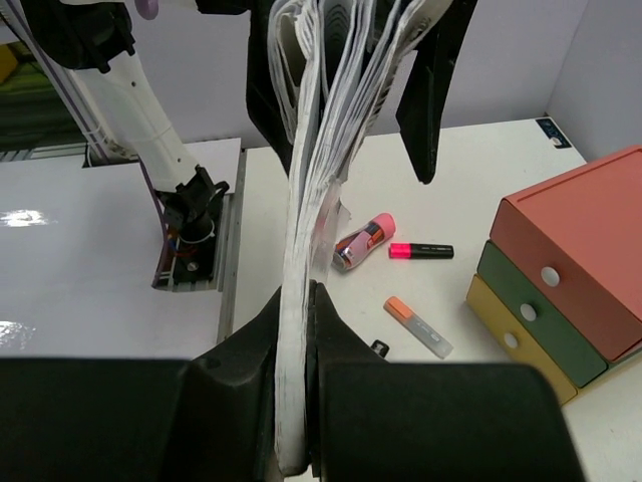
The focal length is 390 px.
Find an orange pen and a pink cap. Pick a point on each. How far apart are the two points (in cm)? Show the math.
Orange pen: at (395, 306), depth ≈ 59.6 cm
Pink cap: at (384, 220), depth ≈ 67.8 cm
Offset in the image plane ≈ 13.6 cm
Depth offset = 67.8 − 59.6 = 8.2 cm
Distance = √(offset in the image plane² + depth offset²) = √(13.6² + 8.2²) = 15.9 cm
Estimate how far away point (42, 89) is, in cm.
271.6
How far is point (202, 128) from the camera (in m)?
0.907
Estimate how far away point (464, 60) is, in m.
0.829
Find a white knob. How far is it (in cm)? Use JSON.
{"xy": [549, 275], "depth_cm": 40.9}
